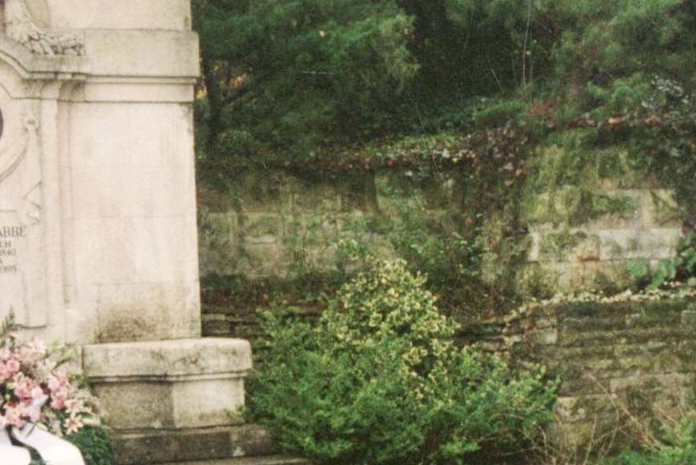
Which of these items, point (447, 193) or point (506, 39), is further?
point (506, 39)

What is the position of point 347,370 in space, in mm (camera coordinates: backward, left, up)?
(-9491, 8, -958)

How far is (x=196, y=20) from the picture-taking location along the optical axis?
1150cm

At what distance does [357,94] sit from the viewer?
1322cm

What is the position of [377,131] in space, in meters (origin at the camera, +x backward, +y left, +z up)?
(-15.14, -0.32, 1.12)

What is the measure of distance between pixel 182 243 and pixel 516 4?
5479 millimetres

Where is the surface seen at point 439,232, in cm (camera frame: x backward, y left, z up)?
(-1237, -83, 0)

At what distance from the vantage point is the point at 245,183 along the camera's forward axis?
468 inches

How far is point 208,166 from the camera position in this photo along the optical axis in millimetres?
11751

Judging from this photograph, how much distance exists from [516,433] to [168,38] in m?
3.75

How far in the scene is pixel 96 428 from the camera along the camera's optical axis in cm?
854

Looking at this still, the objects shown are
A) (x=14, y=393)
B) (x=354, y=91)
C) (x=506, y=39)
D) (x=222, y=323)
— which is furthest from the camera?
(x=506, y=39)

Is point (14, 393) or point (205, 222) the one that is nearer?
point (14, 393)

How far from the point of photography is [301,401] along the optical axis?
9.31 meters

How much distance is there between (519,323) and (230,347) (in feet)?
8.10

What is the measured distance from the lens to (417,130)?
15375 millimetres

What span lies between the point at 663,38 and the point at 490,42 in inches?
131

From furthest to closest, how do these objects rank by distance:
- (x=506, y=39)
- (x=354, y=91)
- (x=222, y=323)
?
(x=506, y=39), (x=354, y=91), (x=222, y=323)

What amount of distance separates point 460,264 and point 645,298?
192 cm

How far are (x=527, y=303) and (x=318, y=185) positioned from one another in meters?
2.20

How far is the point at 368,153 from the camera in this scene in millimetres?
12756

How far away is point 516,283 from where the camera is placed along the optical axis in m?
11.7
